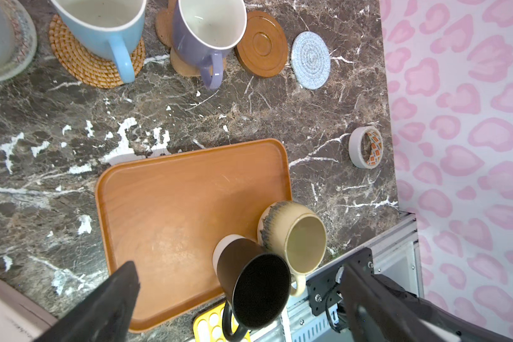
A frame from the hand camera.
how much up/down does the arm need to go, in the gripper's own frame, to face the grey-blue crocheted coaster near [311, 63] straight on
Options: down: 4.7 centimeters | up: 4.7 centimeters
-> up: 4.7 centimeters
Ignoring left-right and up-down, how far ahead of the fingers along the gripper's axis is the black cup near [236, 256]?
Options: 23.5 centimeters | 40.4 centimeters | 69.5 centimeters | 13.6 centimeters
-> 13.6 centimeters
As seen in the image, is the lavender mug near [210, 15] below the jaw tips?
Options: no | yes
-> no
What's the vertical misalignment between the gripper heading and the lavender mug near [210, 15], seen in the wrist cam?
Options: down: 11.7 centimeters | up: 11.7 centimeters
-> up: 11.7 centimeters
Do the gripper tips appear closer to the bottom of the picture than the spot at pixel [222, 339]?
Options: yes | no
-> no
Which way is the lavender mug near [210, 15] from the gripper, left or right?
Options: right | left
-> left
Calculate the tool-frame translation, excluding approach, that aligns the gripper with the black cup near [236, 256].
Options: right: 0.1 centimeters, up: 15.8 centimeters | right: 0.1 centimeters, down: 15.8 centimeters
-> right: 0.1 centimeters, down: 15.8 centimeters
